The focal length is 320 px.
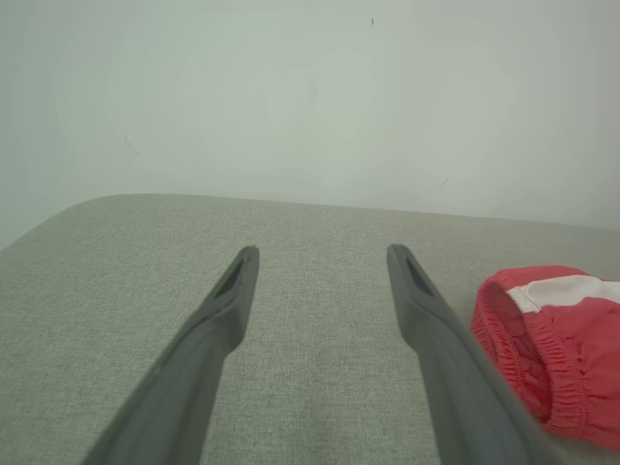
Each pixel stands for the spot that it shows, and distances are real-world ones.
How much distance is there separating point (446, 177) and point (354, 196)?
18.1 cm

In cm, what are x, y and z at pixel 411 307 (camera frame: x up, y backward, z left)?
(-2.0, -8.3, -2.8)

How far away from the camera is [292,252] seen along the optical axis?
0.32 m

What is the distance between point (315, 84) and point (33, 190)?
0.58 metres

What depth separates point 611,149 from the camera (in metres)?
0.57

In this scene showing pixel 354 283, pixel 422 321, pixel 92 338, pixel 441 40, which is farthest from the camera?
pixel 441 40

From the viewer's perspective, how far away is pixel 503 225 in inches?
17.13

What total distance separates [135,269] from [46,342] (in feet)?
0.29

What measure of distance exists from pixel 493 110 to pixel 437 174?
0.14m

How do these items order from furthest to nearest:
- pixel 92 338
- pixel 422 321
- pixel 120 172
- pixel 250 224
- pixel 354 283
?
pixel 120 172
pixel 250 224
pixel 354 283
pixel 92 338
pixel 422 321

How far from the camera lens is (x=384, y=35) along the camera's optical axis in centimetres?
49.8

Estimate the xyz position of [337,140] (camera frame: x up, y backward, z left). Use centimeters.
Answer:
(16.7, -57.2, -5.1)

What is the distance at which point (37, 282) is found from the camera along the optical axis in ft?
0.90

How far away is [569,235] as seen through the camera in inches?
16.76

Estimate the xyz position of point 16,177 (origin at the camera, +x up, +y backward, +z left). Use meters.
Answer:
(0.106, -0.602, 0.569)

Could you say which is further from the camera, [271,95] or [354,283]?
[271,95]

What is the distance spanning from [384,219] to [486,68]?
0.34 metres

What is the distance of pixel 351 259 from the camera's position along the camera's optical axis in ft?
1.03

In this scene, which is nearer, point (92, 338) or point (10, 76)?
point (92, 338)

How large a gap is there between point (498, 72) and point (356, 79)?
0.794ft

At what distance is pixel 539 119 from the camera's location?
552mm

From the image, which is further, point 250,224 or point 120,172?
point 120,172

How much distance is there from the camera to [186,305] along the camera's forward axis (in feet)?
0.82
